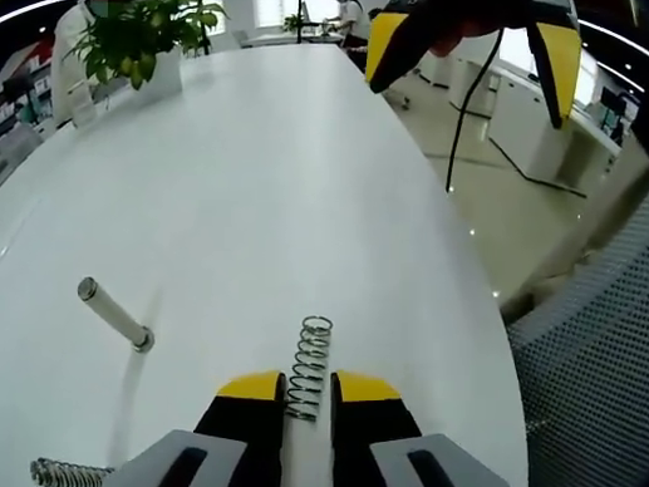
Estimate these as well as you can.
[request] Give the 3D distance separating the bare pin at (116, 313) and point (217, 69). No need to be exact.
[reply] 95 centimetres
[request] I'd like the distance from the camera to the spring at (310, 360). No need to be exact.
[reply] 13 centimetres
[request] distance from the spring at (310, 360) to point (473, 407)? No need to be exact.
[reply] 9 centimetres
